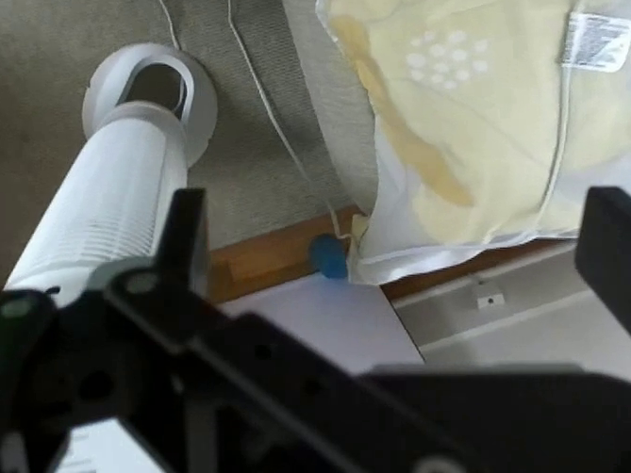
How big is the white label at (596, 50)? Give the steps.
Real size ~ 5.2 cm
Opposite edges: (593, 70), (602, 15)
Size in the image = sqrt((602 - 593)**2 + (70 - 15)**2) = 56 px
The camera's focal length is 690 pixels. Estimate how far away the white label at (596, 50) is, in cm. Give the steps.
Distance = focal length * real size / size in the image = 690 * 5.2 / 56 = 64.1 cm
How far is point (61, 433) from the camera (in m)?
0.113
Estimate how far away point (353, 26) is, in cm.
75.4
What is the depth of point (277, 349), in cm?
9.1
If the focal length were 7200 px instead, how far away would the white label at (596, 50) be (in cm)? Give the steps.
Distance = focal length * real size / size in the image = 7200 * 5.2 / 56 = 668.6 cm
